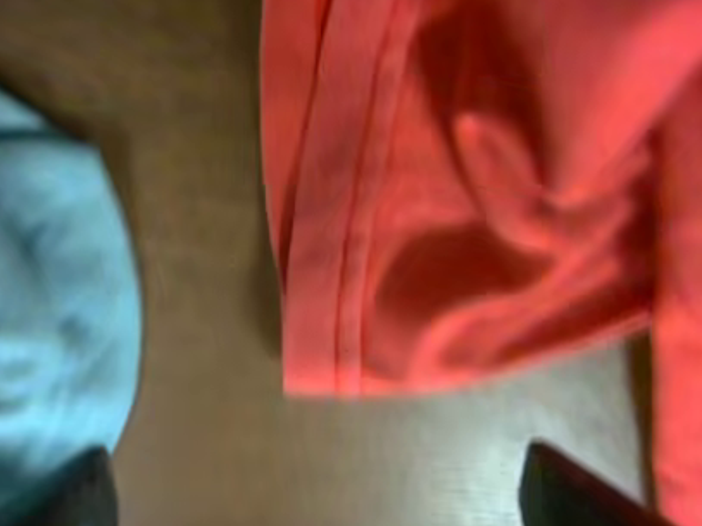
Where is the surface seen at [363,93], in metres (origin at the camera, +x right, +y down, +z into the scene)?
(0.002, -0.034, 0.115)

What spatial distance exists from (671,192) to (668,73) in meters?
0.026

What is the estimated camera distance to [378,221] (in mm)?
123

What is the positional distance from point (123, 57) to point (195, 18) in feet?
0.055

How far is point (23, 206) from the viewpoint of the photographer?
0.366ft

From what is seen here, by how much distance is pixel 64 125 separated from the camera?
11.4cm

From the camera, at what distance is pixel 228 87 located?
11.6 cm

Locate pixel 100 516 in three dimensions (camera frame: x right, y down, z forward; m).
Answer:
(-0.040, 0.041, 0.087)

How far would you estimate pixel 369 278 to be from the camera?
0.125 m

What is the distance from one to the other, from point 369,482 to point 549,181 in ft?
0.303

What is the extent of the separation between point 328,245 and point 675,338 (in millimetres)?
85

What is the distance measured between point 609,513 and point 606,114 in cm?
7.2

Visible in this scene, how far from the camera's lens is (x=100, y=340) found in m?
0.125

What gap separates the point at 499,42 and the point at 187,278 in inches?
3.29

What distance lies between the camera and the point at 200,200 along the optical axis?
4.86 inches

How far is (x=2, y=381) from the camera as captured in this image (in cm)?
11.8

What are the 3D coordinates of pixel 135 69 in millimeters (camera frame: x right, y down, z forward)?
(-44, -39, 113)

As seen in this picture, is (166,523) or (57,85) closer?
(57,85)

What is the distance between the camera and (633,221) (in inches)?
5.00

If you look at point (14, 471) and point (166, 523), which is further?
point (166, 523)

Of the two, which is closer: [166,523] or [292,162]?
[292,162]
